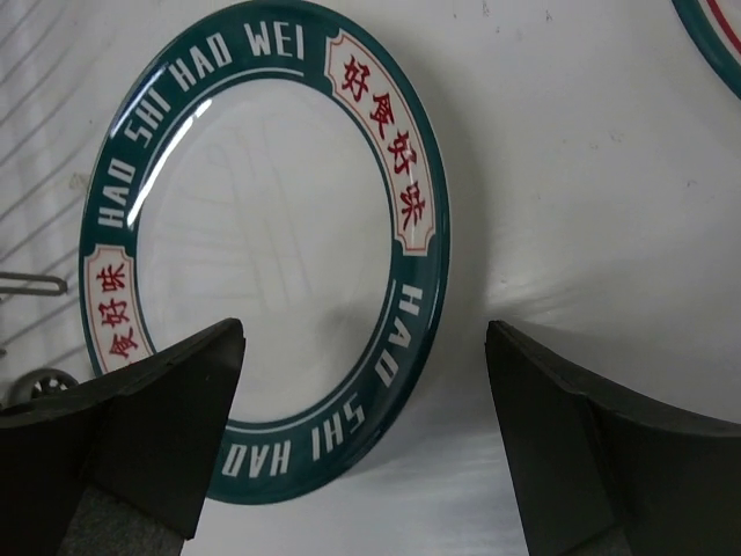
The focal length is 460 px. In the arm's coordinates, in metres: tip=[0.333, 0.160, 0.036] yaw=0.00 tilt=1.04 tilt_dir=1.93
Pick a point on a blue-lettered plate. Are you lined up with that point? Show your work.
Blue-lettered plate: pixel (269, 191)
Spot straight below the gripper: (380, 331)
Error right in the picture ~ -0.061 m
Error up in the picture ~ 0.059 m
Picture right, in the arm's axes = (cos(yaw), sin(yaw)) = (cos(0.00), sin(0.00)) = (1.000, 0.000)
Picture up, in the arm's axes = (-sin(yaw), cos(yaw)) = (0.000, 1.000)
Move = error right * picture right + error up * picture up = -0.061 * (1.000, 0.000) + 0.059 * (0.000, 1.000) = (-0.061, 0.059) m
New position = tip + move = (0.333, 0.160) + (-0.061, 0.059) = (0.272, 0.219) m
Length of the move = sqrt((-0.061)**2 + 0.059**2) = 0.085 m
Lined up (within 0.02 m)? 0.085 >= 0.02, so no
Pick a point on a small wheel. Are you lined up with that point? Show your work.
Small wheel: pixel (42, 382)
Spot straight below the gripper: (380, 331)
Error right in the picture ~ -0.189 m
Error up in the picture ~ -0.031 m
Picture right, in the arm's axes = (cos(yaw), sin(yaw)) = (cos(0.00), sin(0.00)) = (1.000, 0.000)
Picture up, in the arm's axes = (-sin(yaw), cos(yaw)) = (0.000, 1.000)
Move = error right * picture right + error up * picture up = -0.189 * (1.000, 0.000) + (-0.031) * (0.000, 1.000) = (-0.189, -0.031) m
New position = tip + move = (0.333, 0.160) + (-0.189, -0.031) = (0.144, 0.129) m
Length of the move = sqrt((-0.189)**2 + (-0.031)**2) = 0.192 m
Lined up (within 0.02 m)? 0.192 >= 0.02, so no
